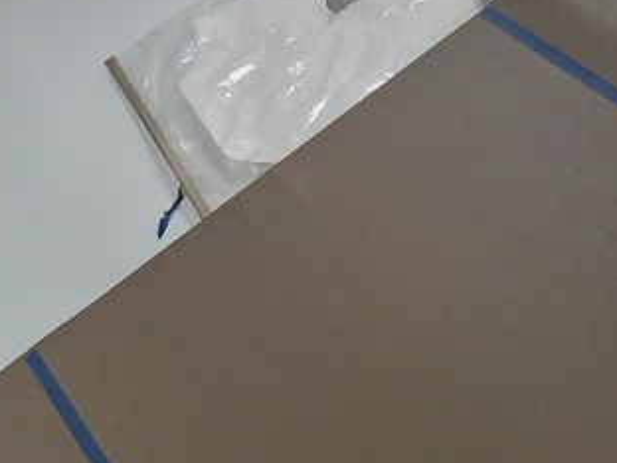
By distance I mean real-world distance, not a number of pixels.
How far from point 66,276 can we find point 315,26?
31.9cm

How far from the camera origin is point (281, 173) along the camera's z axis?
643mm

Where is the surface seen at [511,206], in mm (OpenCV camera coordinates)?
(126, -15, 586)

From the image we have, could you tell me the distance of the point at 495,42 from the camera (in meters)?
0.665

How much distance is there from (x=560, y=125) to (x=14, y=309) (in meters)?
0.455

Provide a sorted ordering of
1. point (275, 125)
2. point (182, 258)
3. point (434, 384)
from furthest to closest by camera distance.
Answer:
1. point (275, 125)
2. point (182, 258)
3. point (434, 384)

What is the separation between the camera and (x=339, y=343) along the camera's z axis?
55.6cm

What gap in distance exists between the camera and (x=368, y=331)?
1.826 feet

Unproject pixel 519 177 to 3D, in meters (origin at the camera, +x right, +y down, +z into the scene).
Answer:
(0.133, -0.034, 0.597)

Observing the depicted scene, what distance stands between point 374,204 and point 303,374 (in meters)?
0.129

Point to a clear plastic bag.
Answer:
[285, 54]

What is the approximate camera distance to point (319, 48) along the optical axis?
33.23 inches

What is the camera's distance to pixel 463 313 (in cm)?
55.0

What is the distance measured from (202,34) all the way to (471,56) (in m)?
0.318

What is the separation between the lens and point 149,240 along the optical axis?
2.524ft

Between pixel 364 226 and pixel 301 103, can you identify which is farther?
pixel 301 103

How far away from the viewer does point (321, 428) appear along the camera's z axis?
0.526m
